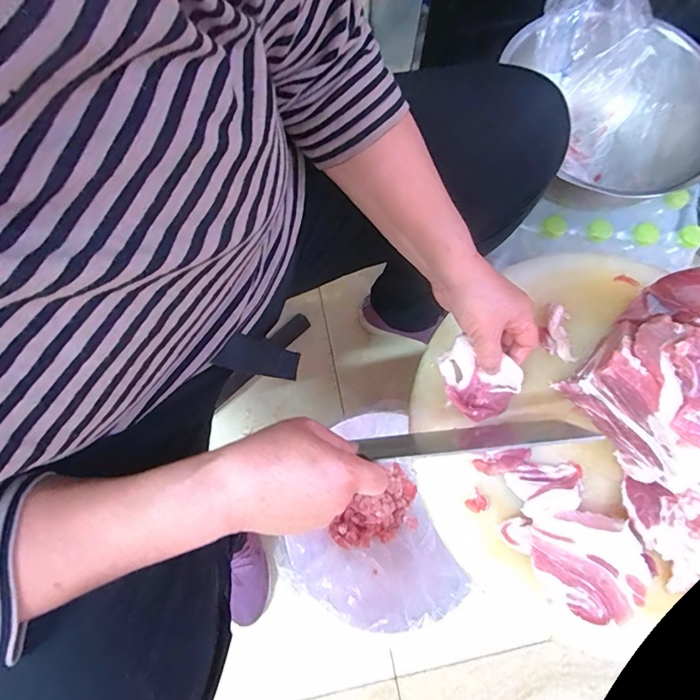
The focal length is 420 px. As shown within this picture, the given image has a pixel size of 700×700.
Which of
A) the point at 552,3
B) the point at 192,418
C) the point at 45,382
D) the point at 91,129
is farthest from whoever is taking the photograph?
the point at 552,3

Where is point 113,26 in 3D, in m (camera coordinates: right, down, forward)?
(-0.081, -0.111, 0.146)

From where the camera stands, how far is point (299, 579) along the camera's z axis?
1.540 feet

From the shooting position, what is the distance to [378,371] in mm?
755

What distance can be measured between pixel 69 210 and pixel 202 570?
307 millimetres

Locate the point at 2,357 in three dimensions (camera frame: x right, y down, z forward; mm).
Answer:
(-144, 3, 175)

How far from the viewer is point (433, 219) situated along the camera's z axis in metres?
0.348

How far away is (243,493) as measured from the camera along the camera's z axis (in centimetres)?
26.4

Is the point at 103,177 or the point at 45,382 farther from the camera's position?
the point at 45,382

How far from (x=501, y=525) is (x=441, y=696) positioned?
393 millimetres

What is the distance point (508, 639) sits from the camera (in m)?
0.636

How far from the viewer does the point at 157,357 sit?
0.789 ft

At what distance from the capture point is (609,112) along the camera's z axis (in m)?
0.596

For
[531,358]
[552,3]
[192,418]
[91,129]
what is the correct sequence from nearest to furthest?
[91,129] → [192,418] → [531,358] → [552,3]

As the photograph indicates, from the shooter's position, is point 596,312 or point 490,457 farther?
point 596,312

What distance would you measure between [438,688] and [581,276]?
0.616 metres

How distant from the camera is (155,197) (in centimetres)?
18.9

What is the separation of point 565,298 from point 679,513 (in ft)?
0.807

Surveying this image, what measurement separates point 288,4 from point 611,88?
47.7 cm

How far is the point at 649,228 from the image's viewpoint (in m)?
0.582

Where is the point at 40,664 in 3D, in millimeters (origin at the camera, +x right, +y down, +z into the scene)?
(-195, 198, 266)

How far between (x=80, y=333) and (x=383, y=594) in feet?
1.508

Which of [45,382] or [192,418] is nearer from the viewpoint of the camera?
[45,382]
